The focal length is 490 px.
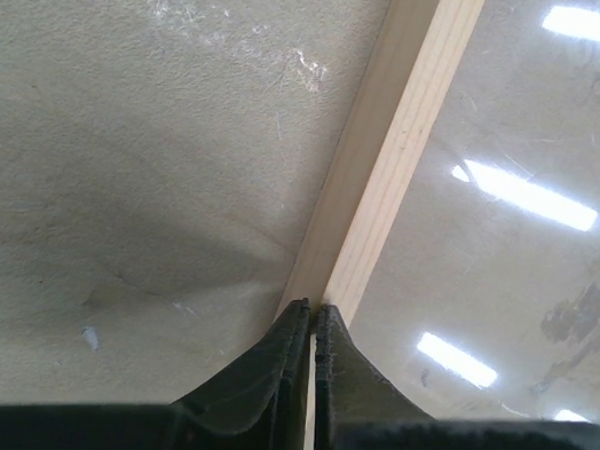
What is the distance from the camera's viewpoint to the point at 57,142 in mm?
116

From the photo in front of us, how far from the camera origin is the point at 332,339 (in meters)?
0.109

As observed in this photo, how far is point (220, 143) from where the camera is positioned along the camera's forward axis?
133mm

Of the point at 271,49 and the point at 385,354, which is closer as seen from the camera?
the point at 271,49

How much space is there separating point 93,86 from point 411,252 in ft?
0.391

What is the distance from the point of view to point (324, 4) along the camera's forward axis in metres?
0.128

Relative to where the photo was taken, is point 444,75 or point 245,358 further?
point 444,75

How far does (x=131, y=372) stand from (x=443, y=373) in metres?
0.144

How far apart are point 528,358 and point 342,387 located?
0.718ft

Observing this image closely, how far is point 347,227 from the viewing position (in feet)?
0.465

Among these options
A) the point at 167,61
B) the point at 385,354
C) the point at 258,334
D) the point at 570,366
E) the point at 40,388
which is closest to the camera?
the point at 167,61

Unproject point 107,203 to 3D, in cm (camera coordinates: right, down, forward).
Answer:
(-4.8, -0.5, 12.6)

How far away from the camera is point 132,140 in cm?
12.3

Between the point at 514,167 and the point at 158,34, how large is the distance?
0.457 ft

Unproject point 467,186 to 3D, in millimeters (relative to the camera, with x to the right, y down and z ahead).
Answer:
(63, -15, 181)

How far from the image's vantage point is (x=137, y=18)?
0.368ft

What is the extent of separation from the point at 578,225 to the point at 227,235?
0.175m

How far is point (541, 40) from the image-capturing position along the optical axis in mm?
166

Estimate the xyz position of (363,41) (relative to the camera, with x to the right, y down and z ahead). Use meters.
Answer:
(0.018, -0.051, 0.137)

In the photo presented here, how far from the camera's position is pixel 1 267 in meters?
0.122

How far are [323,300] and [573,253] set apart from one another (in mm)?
158

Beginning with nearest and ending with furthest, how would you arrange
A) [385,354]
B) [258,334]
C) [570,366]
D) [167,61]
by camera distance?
[167,61]
[258,334]
[385,354]
[570,366]

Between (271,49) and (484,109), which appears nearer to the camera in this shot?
(271,49)
